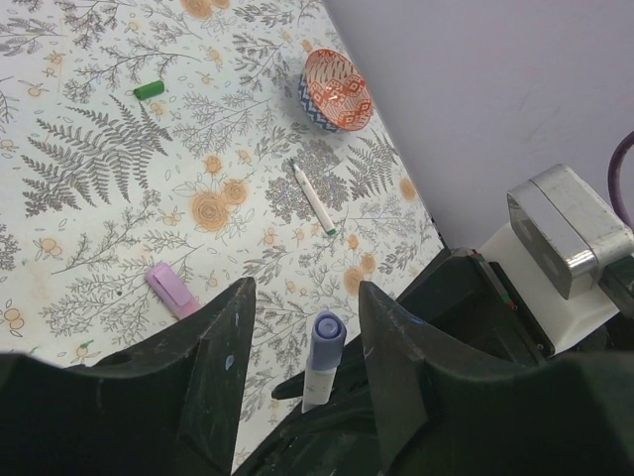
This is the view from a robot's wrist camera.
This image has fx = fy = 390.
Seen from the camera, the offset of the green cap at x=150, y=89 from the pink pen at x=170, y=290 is 3.7 cm left, 20.3 cm up and 4.1 cm forward.
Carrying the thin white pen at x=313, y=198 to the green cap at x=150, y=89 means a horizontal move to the left in the frame.
